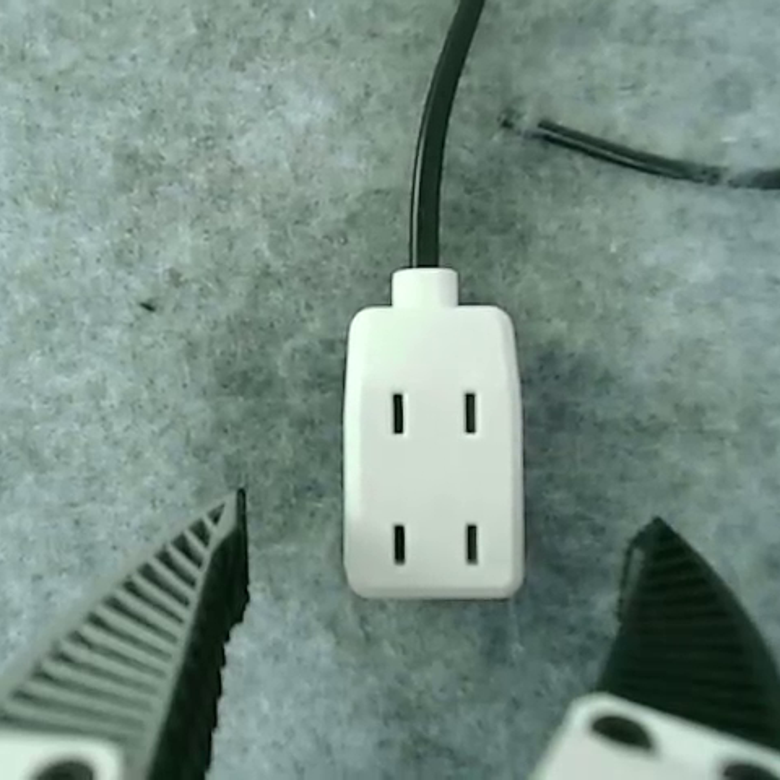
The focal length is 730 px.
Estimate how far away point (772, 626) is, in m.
0.139
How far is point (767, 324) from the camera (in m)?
0.139
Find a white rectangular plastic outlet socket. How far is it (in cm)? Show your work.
Position in the image: (431, 407)
Endpoints: (434, 268), (434, 597)
Apparent size = 597 - 268 = 329 px
True size ~ 5.2 cm
Depth = focal length * true size / apparent size = 730 * 5.2 / 329 = 11.5 cm
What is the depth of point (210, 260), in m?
0.144
